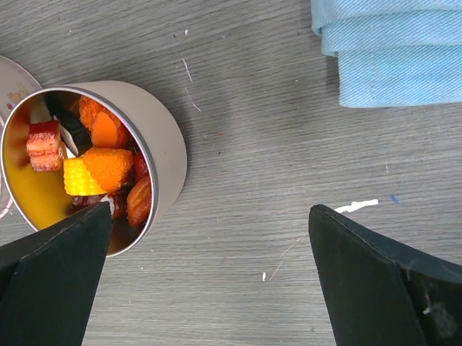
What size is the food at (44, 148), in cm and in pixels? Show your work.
Actual span ≈ 3.4 cm
Edges: (41, 122), (47, 171)
Span in the image = sqrt((47 - 41)^2 + (171 - 122)^2) = 49 px
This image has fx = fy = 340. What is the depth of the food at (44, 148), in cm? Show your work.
Distance from the camera = focal length * actual span / span in the image = 340 * 3.4 / 49 = 23.6 cm
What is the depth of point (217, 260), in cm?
28.1
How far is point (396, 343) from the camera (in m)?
0.078
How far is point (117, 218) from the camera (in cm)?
24.3
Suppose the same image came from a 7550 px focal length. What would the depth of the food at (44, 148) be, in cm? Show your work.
Distance from the camera = focal length * actual span / span in the image = 7550 * 3.4 / 49 = 523.9 cm
